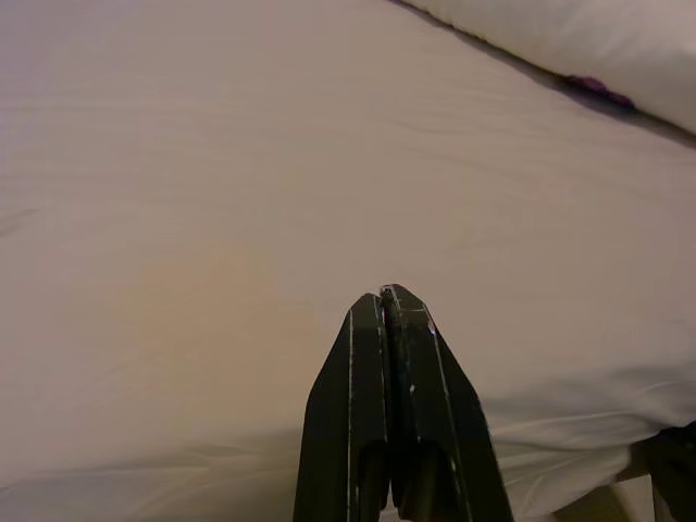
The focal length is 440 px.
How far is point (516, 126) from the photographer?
38.5 centimetres

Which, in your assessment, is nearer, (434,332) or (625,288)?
(434,332)

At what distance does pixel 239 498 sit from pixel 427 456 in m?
0.19

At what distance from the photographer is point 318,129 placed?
14.33 inches

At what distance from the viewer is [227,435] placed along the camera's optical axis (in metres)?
0.22

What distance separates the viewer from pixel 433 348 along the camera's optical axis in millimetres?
77

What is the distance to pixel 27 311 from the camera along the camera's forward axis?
0.24 meters

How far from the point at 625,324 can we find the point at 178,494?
0.26m

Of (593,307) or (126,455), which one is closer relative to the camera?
(126,455)

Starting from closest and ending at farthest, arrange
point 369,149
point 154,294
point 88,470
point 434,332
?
point 434,332 → point 88,470 → point 154,294 → point 369,149

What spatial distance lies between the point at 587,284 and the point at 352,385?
0.25 meters

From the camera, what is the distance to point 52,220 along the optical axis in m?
0.29

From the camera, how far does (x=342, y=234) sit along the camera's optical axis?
0.29m

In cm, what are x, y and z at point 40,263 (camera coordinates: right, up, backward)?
(-18.3, -0.2, -26.4)

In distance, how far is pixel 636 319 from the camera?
0.877ft

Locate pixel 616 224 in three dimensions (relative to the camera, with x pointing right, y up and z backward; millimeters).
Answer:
(187, 26, -314)

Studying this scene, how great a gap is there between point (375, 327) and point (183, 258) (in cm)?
21.4

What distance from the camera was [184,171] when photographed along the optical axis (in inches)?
12.68

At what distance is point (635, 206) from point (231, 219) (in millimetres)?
291

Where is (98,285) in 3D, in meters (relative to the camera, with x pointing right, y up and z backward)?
(-0.144, -0.014, -0.255)

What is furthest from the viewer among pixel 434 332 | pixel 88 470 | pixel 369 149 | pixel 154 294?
pixel 369 149

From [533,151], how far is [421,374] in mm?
338

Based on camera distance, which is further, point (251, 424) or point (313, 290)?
point (313, 290)
